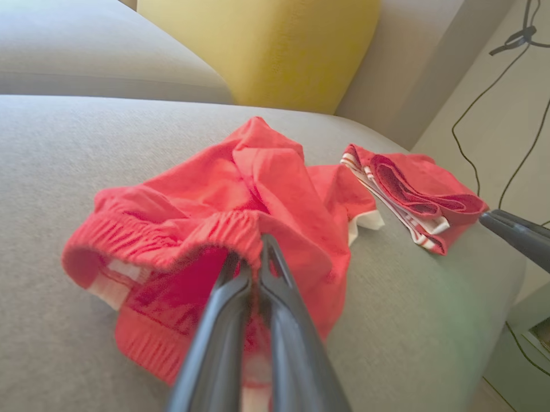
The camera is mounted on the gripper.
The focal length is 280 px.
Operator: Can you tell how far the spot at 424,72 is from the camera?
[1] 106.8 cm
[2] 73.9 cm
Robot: 2
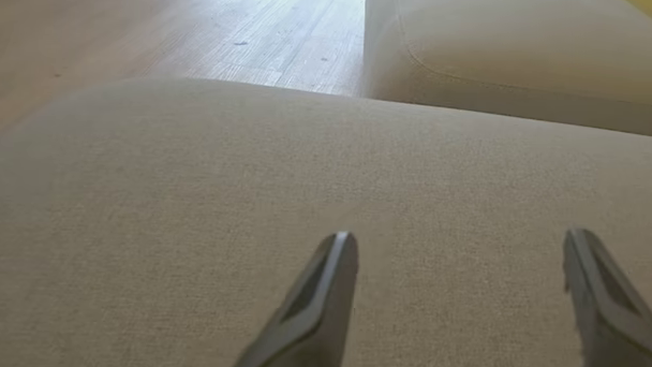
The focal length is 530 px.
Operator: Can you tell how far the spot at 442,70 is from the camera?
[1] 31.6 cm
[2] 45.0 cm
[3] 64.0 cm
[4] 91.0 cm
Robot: 3
